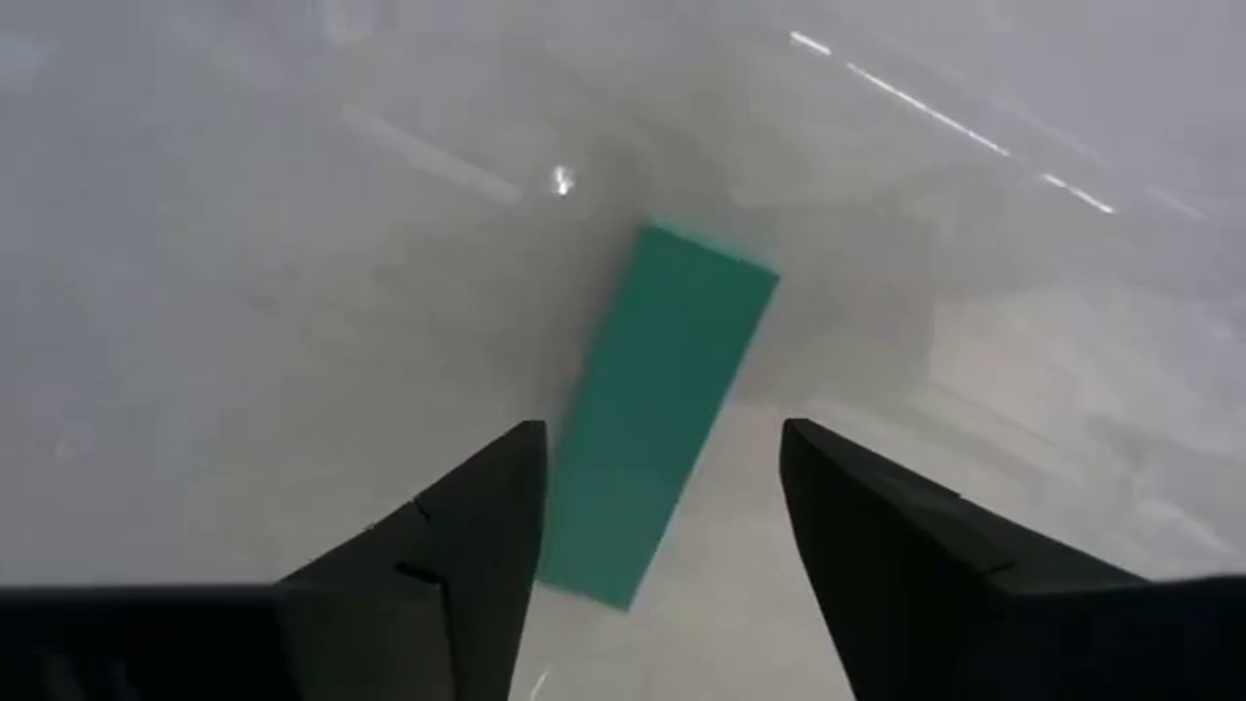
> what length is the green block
About 73 mm
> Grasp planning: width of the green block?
About 25 mm
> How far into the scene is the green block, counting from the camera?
About 111 mm
